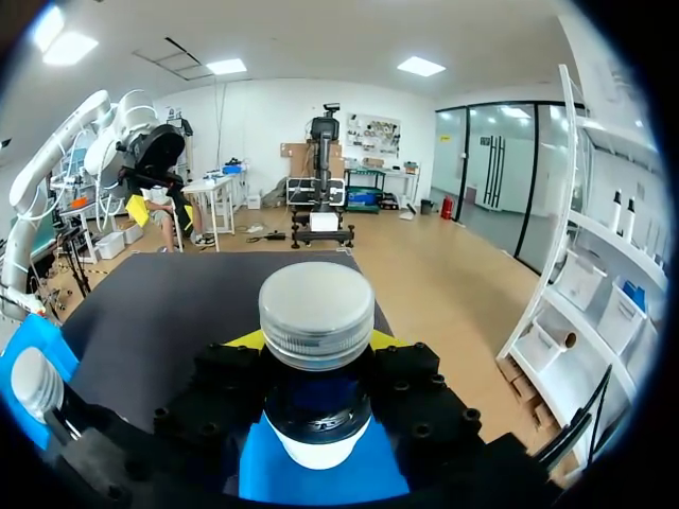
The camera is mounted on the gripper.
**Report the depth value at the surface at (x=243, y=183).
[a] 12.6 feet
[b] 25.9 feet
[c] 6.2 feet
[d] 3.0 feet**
a

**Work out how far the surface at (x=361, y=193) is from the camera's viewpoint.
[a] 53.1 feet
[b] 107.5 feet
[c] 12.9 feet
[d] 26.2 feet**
c

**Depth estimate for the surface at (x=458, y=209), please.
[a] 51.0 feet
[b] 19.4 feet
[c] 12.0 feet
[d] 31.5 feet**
c

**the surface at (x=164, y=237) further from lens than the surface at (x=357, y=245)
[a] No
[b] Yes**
a

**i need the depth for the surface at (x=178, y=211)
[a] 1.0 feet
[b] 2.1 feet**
a

